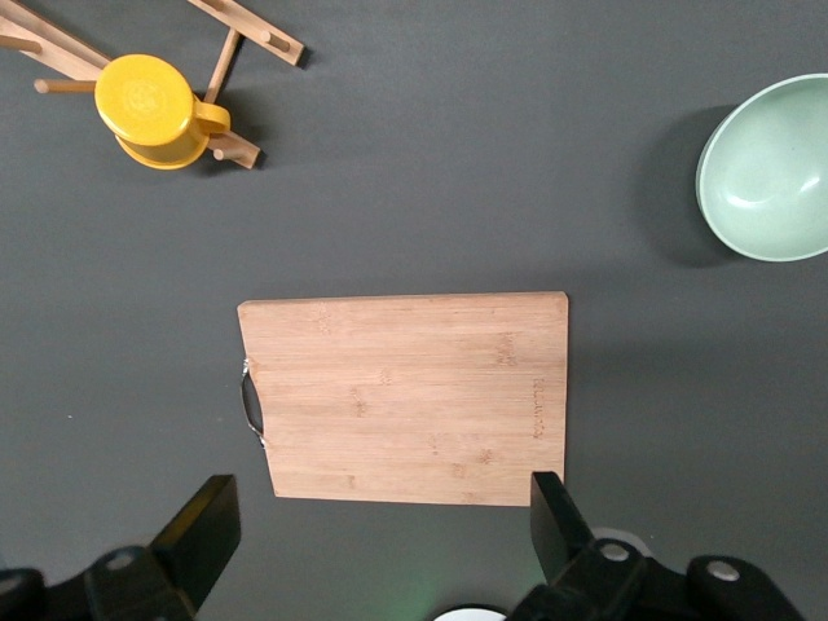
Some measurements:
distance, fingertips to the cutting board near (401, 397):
36 centimeters
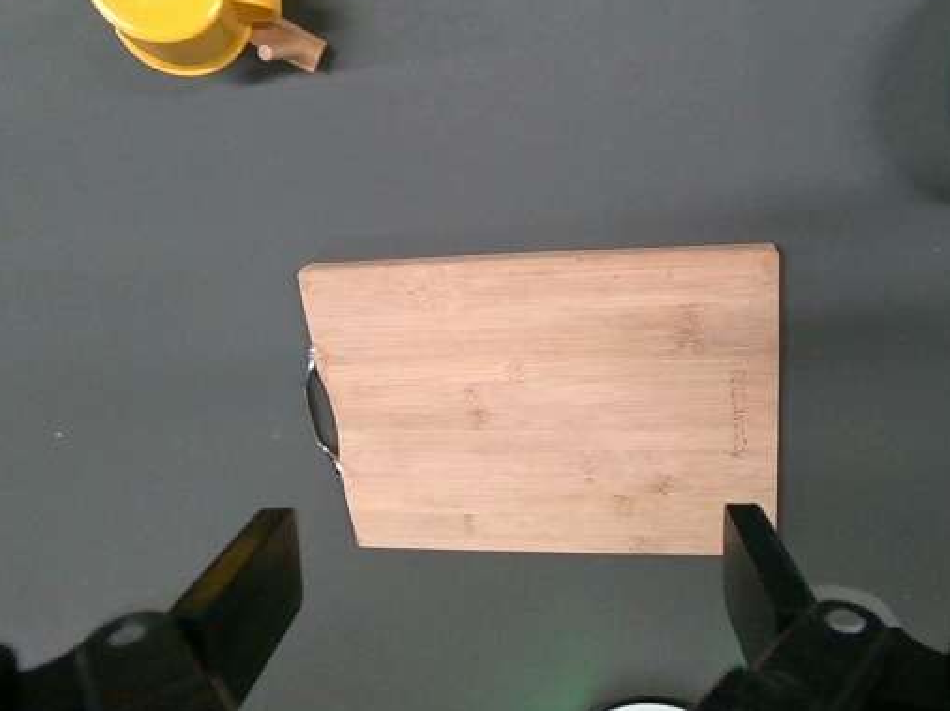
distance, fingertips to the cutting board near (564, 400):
35 centimeters
